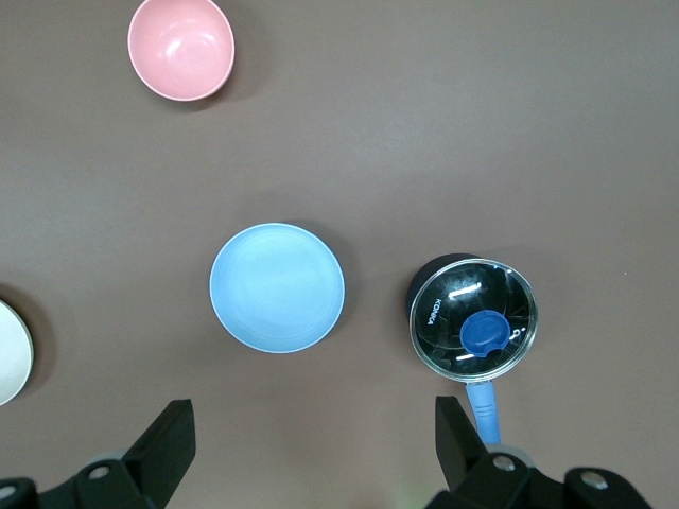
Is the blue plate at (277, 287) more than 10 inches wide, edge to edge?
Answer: No
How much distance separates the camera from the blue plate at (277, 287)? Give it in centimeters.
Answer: Approx. 62.1 centimeters
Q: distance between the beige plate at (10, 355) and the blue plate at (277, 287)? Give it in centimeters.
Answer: Approx. 41.7 centimeters
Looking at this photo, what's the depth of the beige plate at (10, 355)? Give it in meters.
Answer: Approx. 0.614 meters
